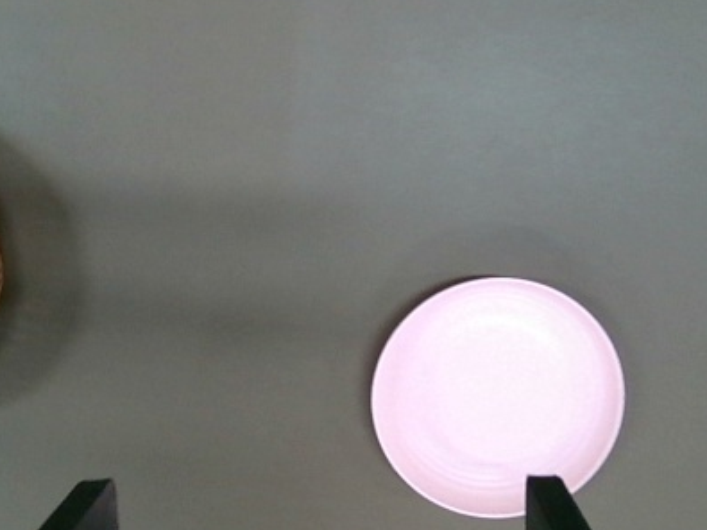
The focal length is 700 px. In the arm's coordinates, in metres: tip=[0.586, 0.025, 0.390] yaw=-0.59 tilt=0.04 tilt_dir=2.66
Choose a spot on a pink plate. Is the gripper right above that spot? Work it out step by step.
Pink plate: at (496, 391)
Where the gripper would land: (366, 253)
Gap right in the picture ≈ 0.105 m
Gap up in the picture ≈ -0.113 m
Picture right, in the arm's axes = (cos(yaw), sin(yaw)) = (cos(-0.59), sin(-0.59)) = (0.831, -0.556)
Picture up, in the arm's axes = (-sin(yaw), cos(yaw)) = (0.556, 0.831)
Move = gap right * picture right + gap up * picture up = 0.105 * (0.831, -0.556) + (-0.113) * (0.556, 0.831) = (0.024, -0.152) m
Goal = tip + move = (0.586, 0.025) + (0.024, -0.152) = (0.610, -0.127) m
Length of the move = sqrt(0.024^2 + (-0.152)^2) = 0.154 m
Lined up (within 0.02 m)? 0.154 >= 0.02, so no
